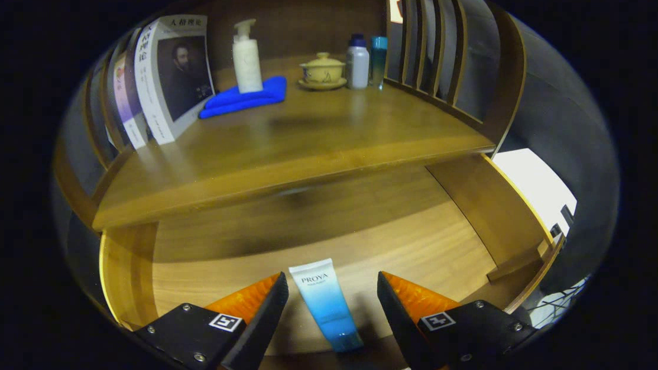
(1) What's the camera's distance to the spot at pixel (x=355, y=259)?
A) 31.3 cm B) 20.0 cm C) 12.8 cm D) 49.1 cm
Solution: B
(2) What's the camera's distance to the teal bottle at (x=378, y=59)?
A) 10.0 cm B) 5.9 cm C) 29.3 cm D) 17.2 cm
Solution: C
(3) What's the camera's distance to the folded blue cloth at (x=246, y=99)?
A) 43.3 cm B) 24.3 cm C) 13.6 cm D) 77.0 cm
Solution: B
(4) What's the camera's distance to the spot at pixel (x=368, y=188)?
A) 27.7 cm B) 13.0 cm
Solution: A
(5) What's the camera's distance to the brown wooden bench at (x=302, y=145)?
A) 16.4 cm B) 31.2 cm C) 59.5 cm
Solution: A
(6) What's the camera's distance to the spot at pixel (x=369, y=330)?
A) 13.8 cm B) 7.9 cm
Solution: A
